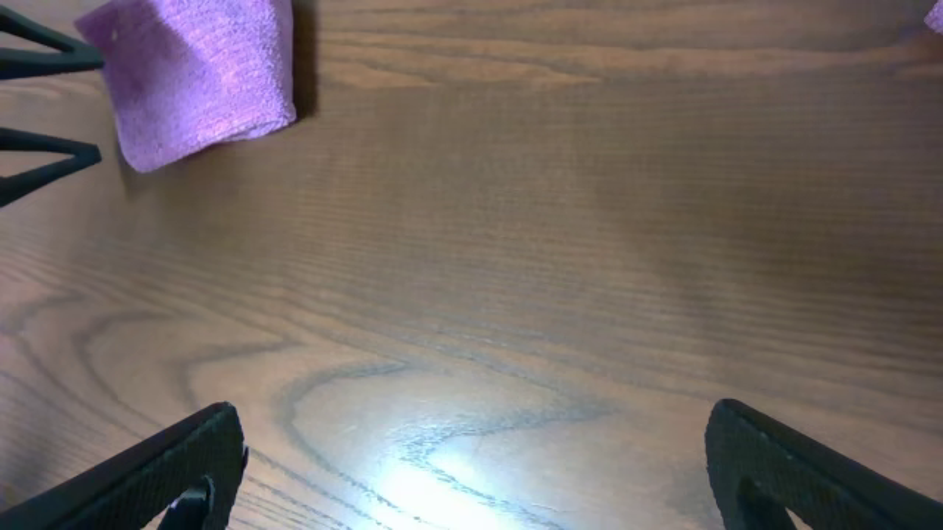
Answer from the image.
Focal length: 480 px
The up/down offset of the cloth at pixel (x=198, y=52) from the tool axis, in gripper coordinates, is 2.7 in up.
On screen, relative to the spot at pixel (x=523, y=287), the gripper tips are lower.
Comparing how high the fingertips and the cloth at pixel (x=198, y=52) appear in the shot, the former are lower.
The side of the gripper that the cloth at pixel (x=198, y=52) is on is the left.
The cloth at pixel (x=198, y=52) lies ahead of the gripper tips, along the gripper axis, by 11.4 in.
